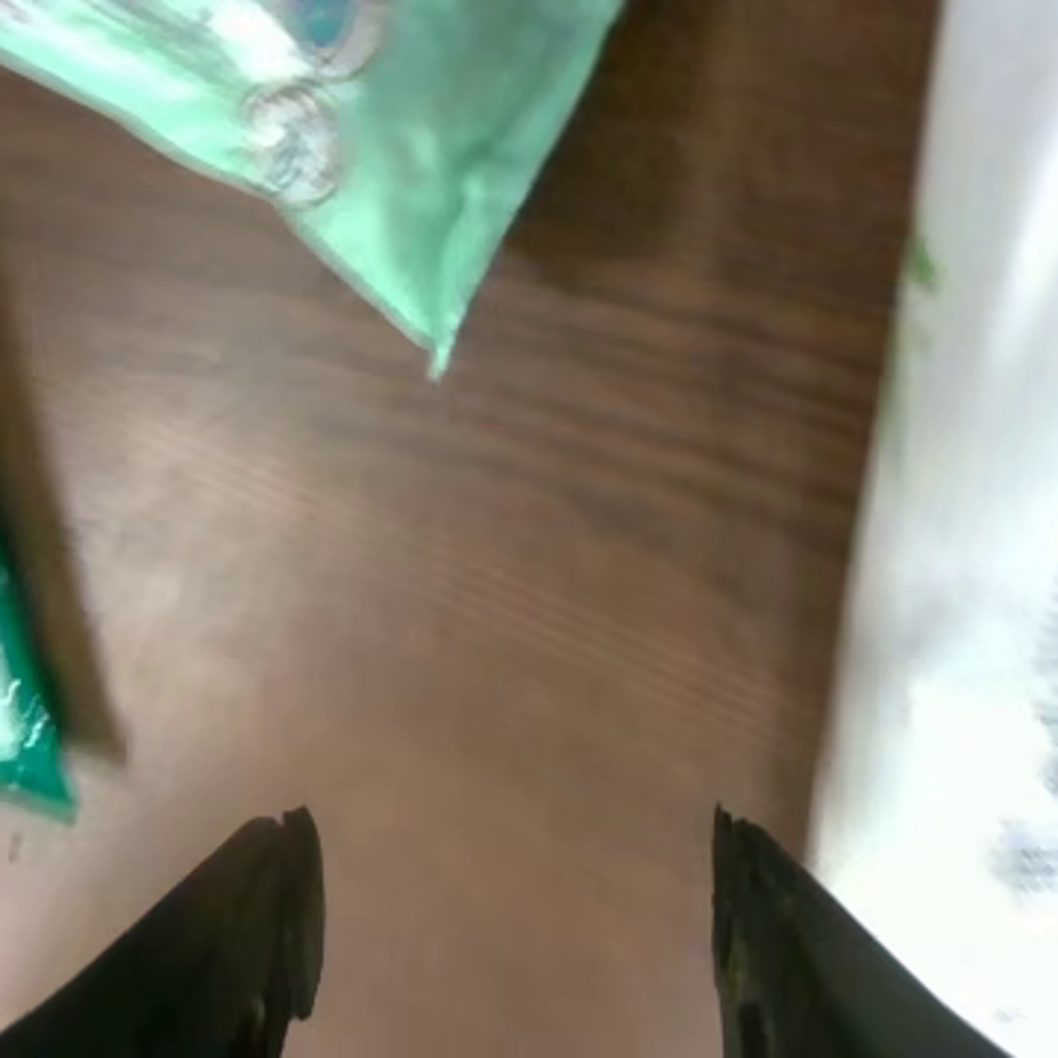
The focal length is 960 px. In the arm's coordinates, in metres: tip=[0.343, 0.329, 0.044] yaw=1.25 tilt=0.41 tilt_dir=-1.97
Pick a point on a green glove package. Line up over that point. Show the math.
Green glove package: at (374, 107)
Going straight down, the gripper lands at: (644, 630)
Gap right in the image ≈ -0.027 m
Gap up in the image ≈ 0.071 m
Image right, in the arm's axes = (cos(yaw), sin(yaw)) = (cos(1.25), sin(1.25)) = (0.315, 0.949)
Image up, in the arm's axes = (-sin(yaw), cos(yaw)) = (-0.949, 0.315)
Move = gap right * image right + gap up * image up = -0.027 * (0.315, 0.949) + 0.071 * (-0.949, 0.315) = (-0.076, -0.003) m
Goal = tip + move = (0.343, 0.329) + (-0.076, -0.003) = (0.267, 0.326) m
Distance to move = sqrt((-0.076)^2 + (-0.003)^2) = 0.076 m
Lined up before the move (within 0.02 m)? 0.076 >= 0.02, so no
